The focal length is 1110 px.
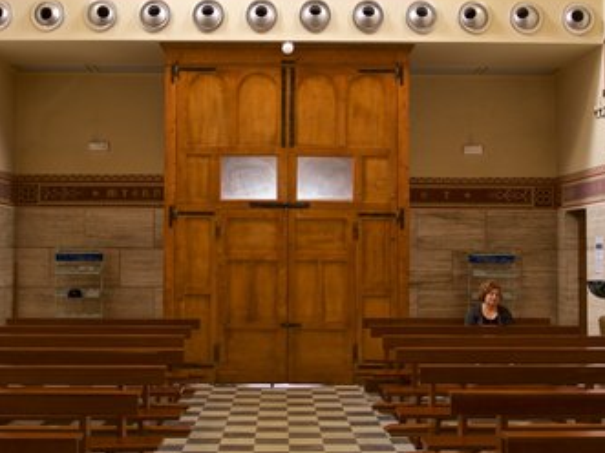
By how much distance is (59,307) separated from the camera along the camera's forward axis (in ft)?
46.9

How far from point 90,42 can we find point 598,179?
6.04 metres

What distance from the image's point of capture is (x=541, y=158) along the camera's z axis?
14.9m

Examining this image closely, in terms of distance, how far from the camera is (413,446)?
8793 millimetres

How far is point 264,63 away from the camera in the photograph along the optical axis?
519 inches

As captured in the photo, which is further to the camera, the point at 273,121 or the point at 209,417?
the point at 273,121

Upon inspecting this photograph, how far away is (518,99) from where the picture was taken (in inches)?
586

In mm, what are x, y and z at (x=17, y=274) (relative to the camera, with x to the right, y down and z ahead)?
(-3706, 623, 14395)

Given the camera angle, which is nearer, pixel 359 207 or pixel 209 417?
pixel 209 417

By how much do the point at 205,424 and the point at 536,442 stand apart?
619 cm

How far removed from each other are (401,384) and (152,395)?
2.19 metres

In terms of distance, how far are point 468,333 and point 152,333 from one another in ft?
9.11

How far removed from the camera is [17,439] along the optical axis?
3.88 metres

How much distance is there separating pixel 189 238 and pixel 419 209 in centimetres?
330

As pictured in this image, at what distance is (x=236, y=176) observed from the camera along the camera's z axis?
13360 mm

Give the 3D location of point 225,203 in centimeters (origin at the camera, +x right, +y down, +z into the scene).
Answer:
(-92, -28, 1321)

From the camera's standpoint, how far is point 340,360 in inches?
523

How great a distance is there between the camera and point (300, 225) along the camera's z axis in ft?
43.4

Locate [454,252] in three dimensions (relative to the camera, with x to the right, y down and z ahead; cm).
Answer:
(200, 34, 1471)

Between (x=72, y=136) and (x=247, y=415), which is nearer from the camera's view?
(x=247, y=415)

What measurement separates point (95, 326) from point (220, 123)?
374cm
